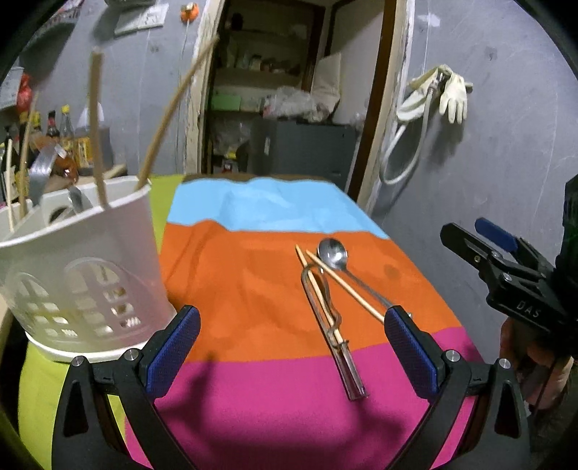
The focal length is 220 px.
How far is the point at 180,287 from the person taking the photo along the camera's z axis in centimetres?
20.1

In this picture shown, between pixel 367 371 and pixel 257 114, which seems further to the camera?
pixel 257 114

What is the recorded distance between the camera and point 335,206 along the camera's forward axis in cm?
39.0

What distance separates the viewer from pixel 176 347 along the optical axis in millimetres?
78

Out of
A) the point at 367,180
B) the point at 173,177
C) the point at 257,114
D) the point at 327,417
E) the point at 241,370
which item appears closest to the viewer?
the point at 327,417

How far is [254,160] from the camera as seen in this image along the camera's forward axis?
1335mm

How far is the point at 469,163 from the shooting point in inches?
20.62

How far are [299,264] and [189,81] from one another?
8.62 inches

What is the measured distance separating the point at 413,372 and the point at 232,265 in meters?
0.206

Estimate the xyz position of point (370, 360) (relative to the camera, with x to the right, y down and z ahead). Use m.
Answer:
(0.069, 0.100, 0.162)

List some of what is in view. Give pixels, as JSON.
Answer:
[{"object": "holder", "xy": [83, 268]}]

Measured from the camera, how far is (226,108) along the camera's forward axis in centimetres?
144.4

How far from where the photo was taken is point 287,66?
146.9 centimetres

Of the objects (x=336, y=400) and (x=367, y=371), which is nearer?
(x=336, y=400)

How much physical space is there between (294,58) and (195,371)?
214.8 cm

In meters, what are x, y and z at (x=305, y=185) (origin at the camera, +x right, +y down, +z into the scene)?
(0.031, -0.121, 0.446)

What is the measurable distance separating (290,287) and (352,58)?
1536 mm

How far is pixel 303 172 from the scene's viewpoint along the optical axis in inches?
44.87
